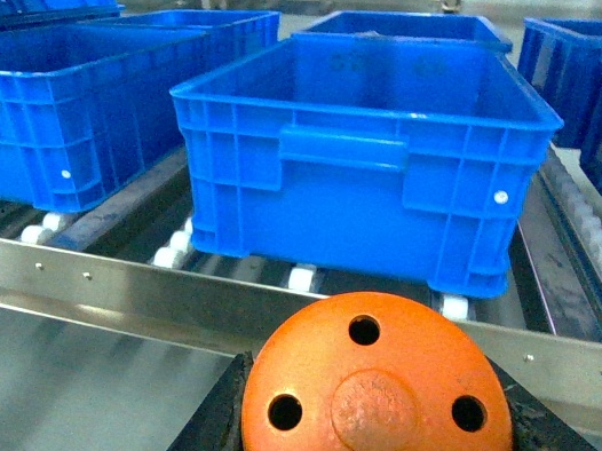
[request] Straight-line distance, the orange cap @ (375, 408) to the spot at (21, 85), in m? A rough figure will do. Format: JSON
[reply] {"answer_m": 0.53}
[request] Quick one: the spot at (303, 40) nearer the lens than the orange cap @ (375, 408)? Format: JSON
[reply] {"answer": false}
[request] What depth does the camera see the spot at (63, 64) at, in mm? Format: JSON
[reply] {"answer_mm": 887}
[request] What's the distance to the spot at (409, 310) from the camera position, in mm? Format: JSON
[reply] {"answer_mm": 78}
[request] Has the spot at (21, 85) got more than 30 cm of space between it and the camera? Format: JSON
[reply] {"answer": true}
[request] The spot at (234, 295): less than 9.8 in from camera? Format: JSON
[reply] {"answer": false}
